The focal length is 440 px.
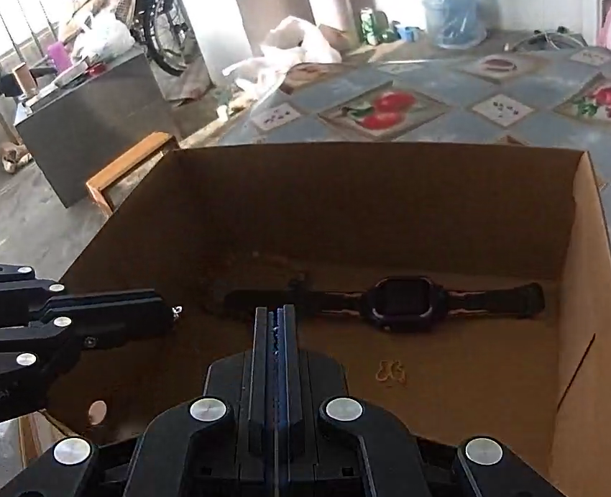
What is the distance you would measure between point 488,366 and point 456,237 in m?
0.083

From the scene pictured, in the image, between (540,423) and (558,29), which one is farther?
(558,29)

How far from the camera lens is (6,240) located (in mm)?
1336

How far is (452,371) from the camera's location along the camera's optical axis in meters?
0.247

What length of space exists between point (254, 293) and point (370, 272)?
0.280 ft

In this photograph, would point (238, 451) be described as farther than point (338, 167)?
No

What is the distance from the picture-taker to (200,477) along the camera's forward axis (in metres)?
0.067

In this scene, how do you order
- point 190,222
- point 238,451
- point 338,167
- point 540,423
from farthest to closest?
point 190,222
point 338,167
point 540,423
point 238,451

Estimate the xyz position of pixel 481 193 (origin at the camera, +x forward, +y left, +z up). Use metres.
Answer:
(0.241, -0.103, 0.030)

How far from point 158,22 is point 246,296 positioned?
6.247 feet

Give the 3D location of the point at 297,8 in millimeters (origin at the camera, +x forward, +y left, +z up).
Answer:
(1805, 26, 1092)

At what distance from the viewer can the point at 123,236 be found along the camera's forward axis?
28.6 centimetres

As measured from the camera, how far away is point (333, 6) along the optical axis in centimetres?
170.4

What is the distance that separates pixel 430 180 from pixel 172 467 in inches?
8.78

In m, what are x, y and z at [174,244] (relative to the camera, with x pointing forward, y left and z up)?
(0.334, 0.102, 0.002)

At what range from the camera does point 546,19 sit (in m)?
1.458

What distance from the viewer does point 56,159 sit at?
49.97 inches

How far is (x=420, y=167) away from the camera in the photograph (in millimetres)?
248

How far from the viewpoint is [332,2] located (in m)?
1.692

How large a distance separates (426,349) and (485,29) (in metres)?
1.824

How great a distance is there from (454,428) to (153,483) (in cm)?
20.3

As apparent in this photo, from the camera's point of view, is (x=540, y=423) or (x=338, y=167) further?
(x=338, y=167)

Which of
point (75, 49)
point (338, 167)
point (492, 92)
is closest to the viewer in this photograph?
point (338, 167)
